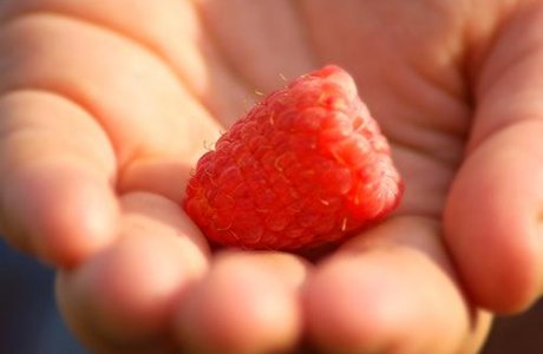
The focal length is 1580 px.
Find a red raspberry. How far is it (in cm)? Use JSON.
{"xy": [295, 169], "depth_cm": 16.2}
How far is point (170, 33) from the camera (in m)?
0.199
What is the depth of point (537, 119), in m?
0.161
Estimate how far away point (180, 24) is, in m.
0.202
